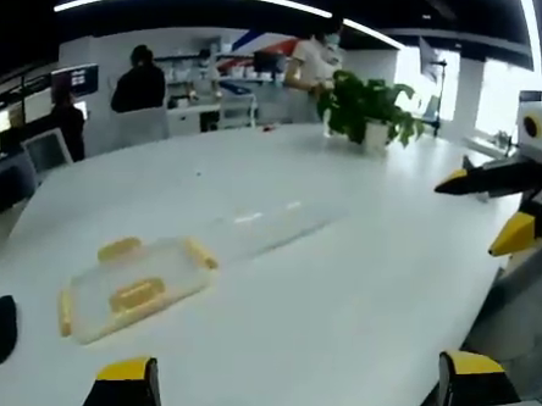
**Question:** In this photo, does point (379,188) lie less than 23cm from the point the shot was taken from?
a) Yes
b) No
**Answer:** b) No

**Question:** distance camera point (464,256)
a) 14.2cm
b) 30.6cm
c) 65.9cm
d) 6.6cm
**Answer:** b) 30.6cm

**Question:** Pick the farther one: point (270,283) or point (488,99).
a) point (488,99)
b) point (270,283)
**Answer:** a) point (488,99)

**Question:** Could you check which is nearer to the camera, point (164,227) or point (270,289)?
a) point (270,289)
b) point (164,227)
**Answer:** a) point (270,289)

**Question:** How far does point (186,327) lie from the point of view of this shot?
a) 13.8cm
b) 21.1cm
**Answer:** b) 21.1cm

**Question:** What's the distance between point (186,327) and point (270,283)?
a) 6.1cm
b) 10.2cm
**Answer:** b) 10.2cm

